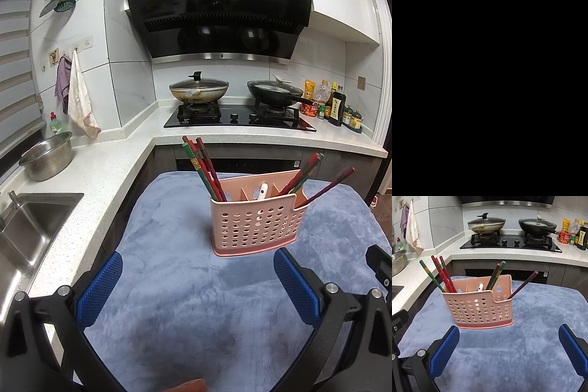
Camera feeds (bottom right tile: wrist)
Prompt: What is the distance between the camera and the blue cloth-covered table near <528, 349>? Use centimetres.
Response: Approx. 29.5 centimetres.

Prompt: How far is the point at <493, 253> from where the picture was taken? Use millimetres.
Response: Approx. 747 millimetres.

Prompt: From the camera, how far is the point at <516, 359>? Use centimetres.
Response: Approx. 27.9 centimetres.

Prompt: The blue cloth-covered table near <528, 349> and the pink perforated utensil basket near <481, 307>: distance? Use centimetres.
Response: Approx. 17.2 centimetres.

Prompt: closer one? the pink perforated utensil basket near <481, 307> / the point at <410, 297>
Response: The pink perforated utensil basket near <481, 307>.

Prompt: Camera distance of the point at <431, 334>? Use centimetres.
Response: Approx. 36.7 centimetres.

